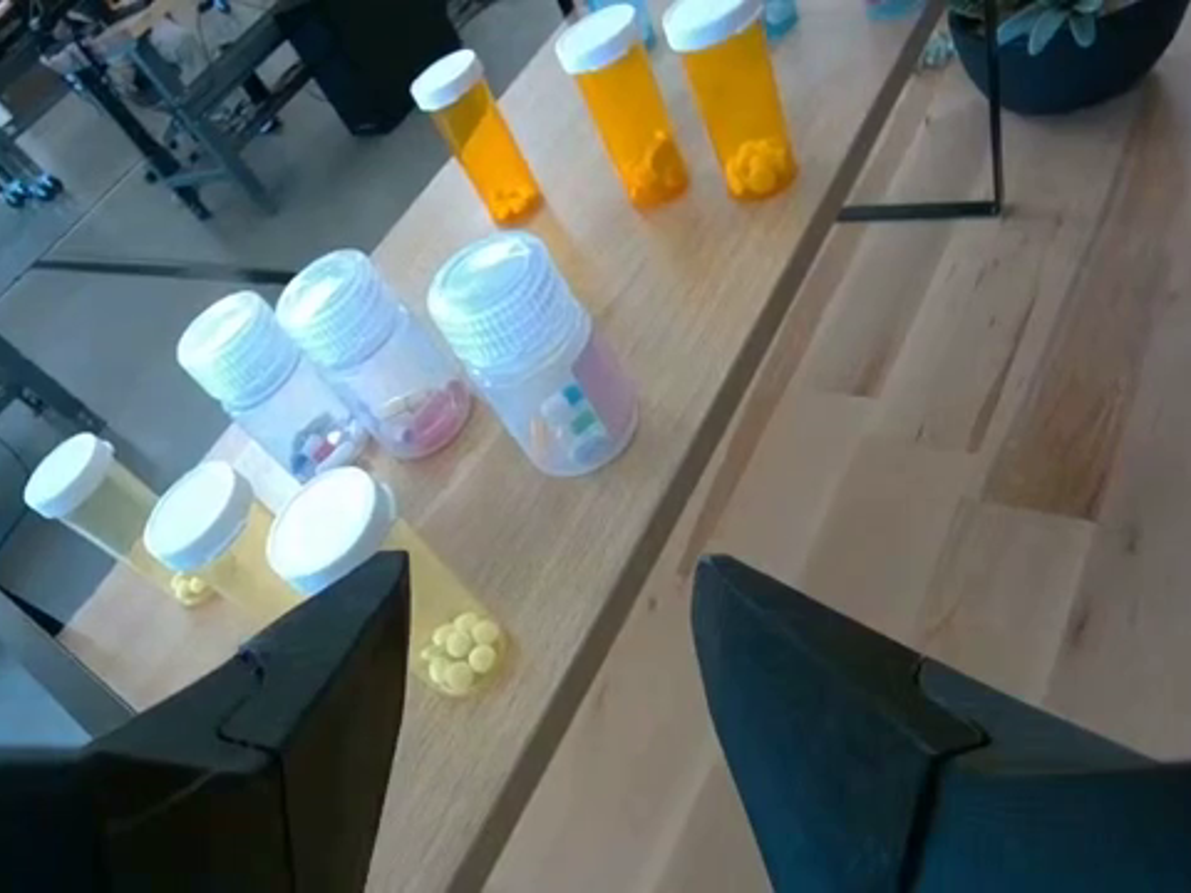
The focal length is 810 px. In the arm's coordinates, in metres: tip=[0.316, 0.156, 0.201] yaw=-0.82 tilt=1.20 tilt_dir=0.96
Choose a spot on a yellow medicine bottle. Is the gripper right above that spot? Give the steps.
Yellow medicine bottle: pixel (452, 95)
Spot straight below the gripper: below the picture
Gap right in the picture: about -0.031 m
Gap up in the picture: about 0.229 m
Picture right, in the arm's axes = (cos(yaw), sin(yaw)) = (cos(-0.82), sin(-0.82)) = (0.682, -0.731)
Picture up, in the arm's axes = (-sin(yaw), cos(yaw)) = (0.731, 0.682)
Move = gap right * picture right + gap up * picture up = -0.031 * (0.682, -0.731) + 0.229 * (0.731, 0.682) = (0.146, 0.179) m
Goal = tip + move = (0.316, 0.156) + (0.146, 0.179) = (0.462, 0.335) m
Length of the move = sqrt(0.146^2 + 0.179^2) = 0.231 m
Lined up (within 0.02 m)? 0.231 >= 0.02, so no
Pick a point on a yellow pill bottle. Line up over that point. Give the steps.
Yellow pill bottle: pixel (745, 122)
Spot straight below the gripper: below the picture
Gap right in the picture: about 0.055 m
Gap up in the picture: about 0.180 m
Picture right, in the arm's axes = (cos(yaw), sin(yaw)) = (cos(-0.82), sin(-0.82)) = (0.682, -0.731)
Picture up, in the arm's axes = (-sin(yaw), cos(yaw)) = (0.731, 0.682)
Move = gap right * picture right + gap up * picture up = 0.055 * (0.682, -0.731) + 0.180 * (0.731, 0.682) = (0.169, 0.083) m
Goal = tip + move = (0.316, 0.156) + (0.169, 0.083) = (0.485, 0.239) m
Length of the move = sqrt(0.169^2 + 0.083^2) = 0.188 m
Lined up before moving (within 0.02 m)? 0.188 >= 0.02, so no
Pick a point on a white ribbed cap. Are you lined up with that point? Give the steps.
White ribbed cap: pixel (236, 355)
Spot straight below the gripper: below the picture
Gap right in the picture: about -0.104 m
Gap up in the picture: about 0.129 m
Picture right, in the arm's axes = (cos(yaw), sin(yaw)) = (cos(-0.82), sin(-0.82)) = (0.682, -0.731)
Picture up, in the arm's axes = (-sin(yaw), cos(yaw)) = (0.731, 0.682)
Move = gap right * picture right + gap up * picture up = -0.104 * (0.682, -0.731) + 0.129 * (0.731, 0.682) = (0.023, 0.164) m
Goal = tip + move = (0.316, 0.156) + (0.023, 0.164) = (0.339, 0.320) m
Length of the move = sqrt(0.023^2 + 0.164^2) = 0.166 m
Lined up (within 0.02 m)? 0.166 >= 0.02, so no
